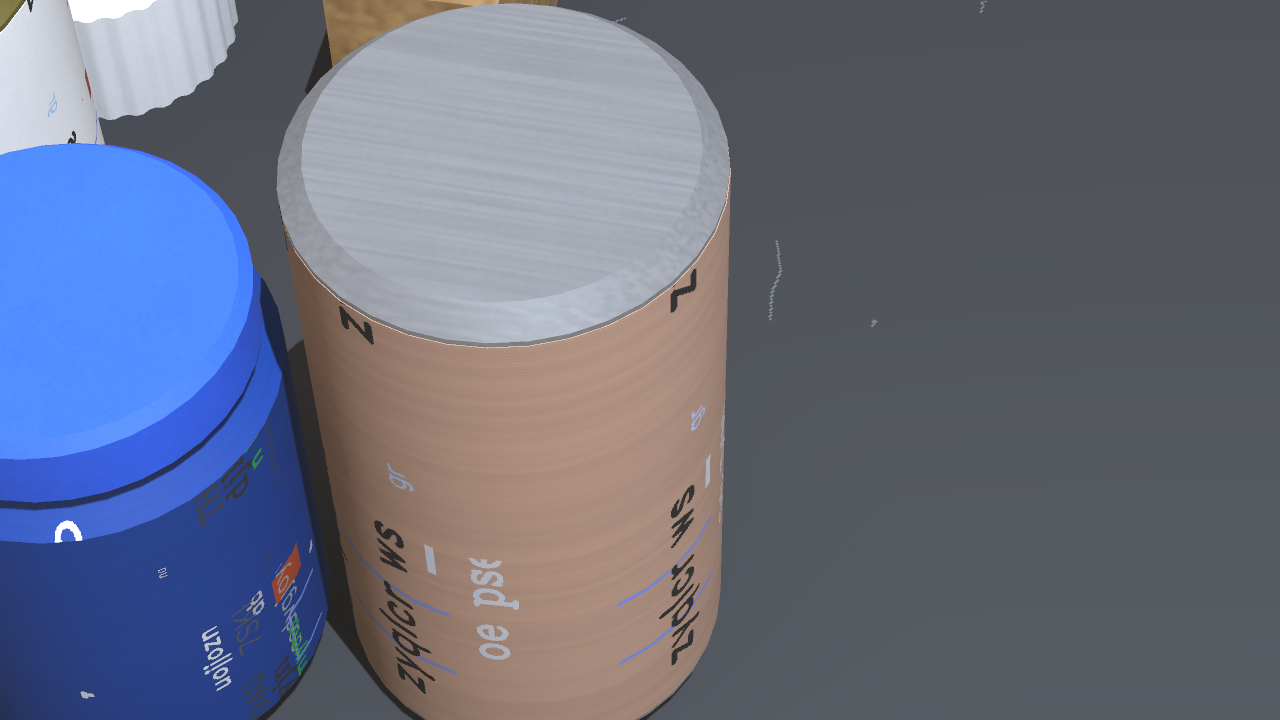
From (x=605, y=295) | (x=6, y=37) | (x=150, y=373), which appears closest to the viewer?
(x=605, y=295)

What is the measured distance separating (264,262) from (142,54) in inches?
2.07

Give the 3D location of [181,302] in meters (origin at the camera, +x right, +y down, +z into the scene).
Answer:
(-0.069, -0.009, 0.398)

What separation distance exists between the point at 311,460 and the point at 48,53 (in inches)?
3.90

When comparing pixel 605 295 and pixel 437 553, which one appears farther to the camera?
pixel 437 553

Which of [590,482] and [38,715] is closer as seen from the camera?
[590,482]

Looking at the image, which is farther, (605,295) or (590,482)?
(590,482)

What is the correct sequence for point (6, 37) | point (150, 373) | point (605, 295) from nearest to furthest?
point (605, 295) < point (150, 373) < point (6, 37)

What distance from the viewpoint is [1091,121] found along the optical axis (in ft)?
1.794

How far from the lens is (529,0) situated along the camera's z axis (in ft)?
1.759

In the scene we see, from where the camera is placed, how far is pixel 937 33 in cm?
56.3

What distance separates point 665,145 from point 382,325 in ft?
0.161

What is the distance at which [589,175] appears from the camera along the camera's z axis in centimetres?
37.7

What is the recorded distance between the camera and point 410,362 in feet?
1.216

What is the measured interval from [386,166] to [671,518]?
0.077m

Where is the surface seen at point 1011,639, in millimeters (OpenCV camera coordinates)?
(66, 50, 471)

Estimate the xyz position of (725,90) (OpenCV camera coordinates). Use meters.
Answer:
(0.018, -0.057, 0.553)

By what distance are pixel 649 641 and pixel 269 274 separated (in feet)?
0.428

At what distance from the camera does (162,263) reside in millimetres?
403

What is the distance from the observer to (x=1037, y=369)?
1.665ft

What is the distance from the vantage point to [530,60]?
39.1 cm

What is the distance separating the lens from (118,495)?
396 millimetres

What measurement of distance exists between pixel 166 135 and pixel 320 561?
12.8cm
